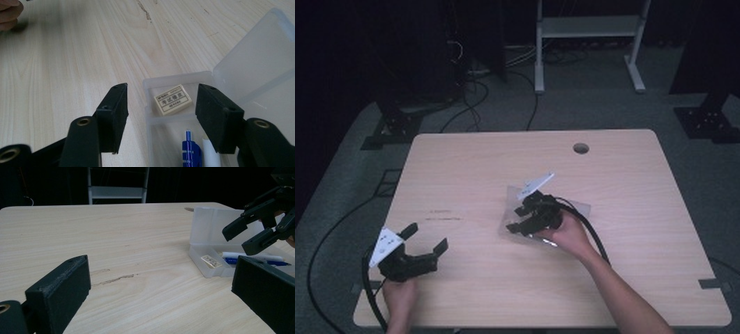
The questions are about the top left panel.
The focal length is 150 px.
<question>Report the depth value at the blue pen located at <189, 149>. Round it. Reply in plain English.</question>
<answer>In camera coordinates, the blue pen located at <189, 149> has a depth of 0.13 m.</answer>
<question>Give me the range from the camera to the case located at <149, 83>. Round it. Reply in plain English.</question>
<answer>Seen from the camera, the case located at <149, 83> lies at a depth of 0.17 m.</answer>
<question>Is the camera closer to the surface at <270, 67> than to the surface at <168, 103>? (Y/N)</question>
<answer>Y</answer>
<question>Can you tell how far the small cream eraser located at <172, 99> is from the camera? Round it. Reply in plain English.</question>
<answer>The small cream eraser located at <172, 99> appears at a camera distance of 0.15 m.</answer>
